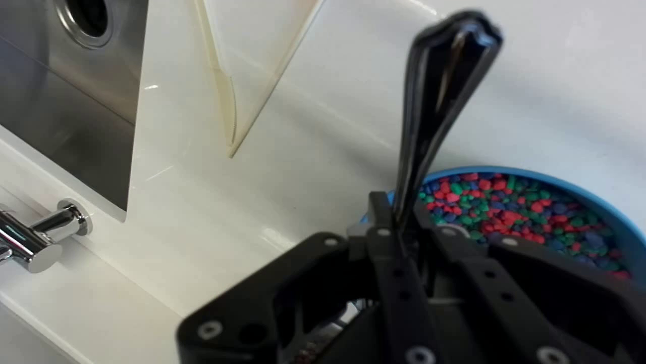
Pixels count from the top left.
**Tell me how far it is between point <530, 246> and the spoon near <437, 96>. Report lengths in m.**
0.057

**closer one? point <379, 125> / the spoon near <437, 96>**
spoon near <437, 96>

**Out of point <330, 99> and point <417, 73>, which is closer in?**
point <417, 73>

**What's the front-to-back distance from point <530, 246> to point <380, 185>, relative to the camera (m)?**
0.172

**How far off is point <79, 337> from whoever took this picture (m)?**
0.438

